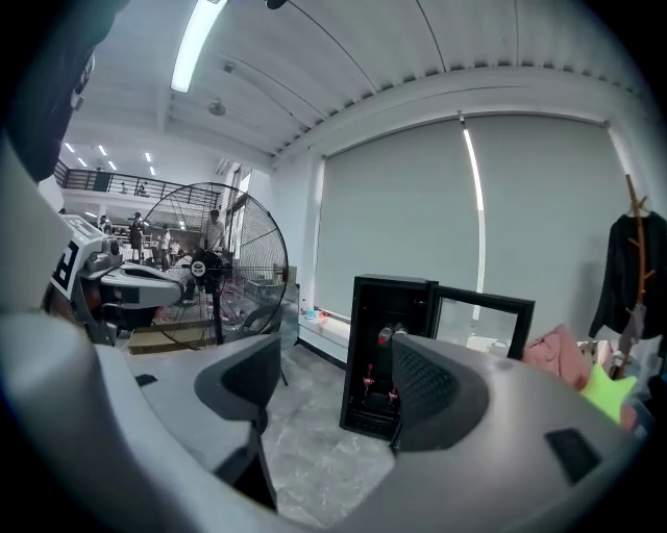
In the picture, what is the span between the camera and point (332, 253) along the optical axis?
200.4cm

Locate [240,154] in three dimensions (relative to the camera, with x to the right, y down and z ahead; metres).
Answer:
(-1.684, -1.906, 2.242)

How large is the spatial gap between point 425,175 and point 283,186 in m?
2.155

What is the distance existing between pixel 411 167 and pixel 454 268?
3.515ft

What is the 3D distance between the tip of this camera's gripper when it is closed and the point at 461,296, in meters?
0.642

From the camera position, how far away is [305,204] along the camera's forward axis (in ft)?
6.741

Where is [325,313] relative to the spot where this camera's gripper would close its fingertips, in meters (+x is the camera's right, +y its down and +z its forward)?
(-0.111, 0.690, 2.001)

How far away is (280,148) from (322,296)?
2.752 metres

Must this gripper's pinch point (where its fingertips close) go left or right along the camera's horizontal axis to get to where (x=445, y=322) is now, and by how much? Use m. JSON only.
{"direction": "right", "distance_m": 0.492}

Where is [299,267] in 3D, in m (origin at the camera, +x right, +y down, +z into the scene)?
(-0.464, 0.086, 2.071)

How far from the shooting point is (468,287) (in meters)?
1.050

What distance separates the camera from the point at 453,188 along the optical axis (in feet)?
3.666

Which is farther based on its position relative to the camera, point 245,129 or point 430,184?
point 245,129

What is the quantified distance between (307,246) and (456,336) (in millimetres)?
1872

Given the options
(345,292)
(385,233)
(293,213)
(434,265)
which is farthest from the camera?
(293,213)

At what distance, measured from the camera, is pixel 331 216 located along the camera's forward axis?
6.688 ft

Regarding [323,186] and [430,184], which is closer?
[430,184]

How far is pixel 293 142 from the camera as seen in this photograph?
7.402 feet

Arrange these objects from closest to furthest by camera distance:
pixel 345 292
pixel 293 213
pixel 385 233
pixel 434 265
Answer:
pixel 434 265
pixel 385 233
pixel 345 292
pixel 293 213

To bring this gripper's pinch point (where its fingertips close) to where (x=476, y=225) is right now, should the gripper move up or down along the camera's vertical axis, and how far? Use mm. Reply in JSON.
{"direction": "up", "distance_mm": 343}

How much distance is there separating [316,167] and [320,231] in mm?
992

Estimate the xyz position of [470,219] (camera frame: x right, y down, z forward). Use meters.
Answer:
(1.140, -0.347, 1.043)

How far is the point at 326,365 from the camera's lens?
1553 mm

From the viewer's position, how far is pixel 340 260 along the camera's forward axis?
75.77 inches

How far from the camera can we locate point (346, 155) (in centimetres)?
190.6

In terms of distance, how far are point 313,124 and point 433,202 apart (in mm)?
2035
